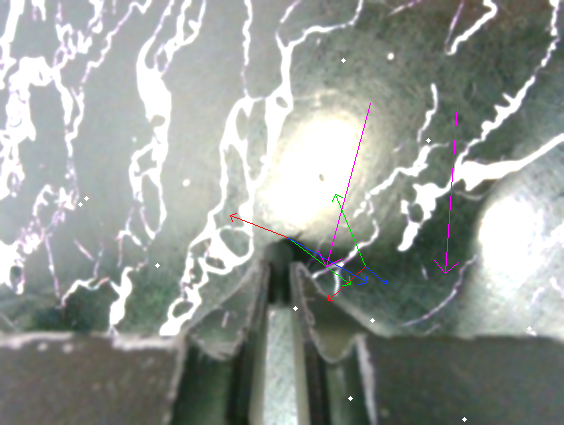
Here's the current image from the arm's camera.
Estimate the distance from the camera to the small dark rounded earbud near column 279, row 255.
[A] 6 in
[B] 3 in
A

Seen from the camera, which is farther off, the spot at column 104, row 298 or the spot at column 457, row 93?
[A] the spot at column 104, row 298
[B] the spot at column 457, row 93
A

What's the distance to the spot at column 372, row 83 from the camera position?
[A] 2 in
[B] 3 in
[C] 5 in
C

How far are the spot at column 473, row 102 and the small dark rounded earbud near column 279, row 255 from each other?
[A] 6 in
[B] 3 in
B

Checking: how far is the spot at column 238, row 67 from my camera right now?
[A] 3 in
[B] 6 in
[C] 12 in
B

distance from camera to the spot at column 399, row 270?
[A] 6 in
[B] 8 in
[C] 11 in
A

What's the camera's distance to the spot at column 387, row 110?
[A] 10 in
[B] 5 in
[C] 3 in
B

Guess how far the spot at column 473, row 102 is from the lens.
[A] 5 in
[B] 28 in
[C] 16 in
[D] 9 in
A

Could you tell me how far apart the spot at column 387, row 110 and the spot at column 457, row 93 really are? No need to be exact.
1 in

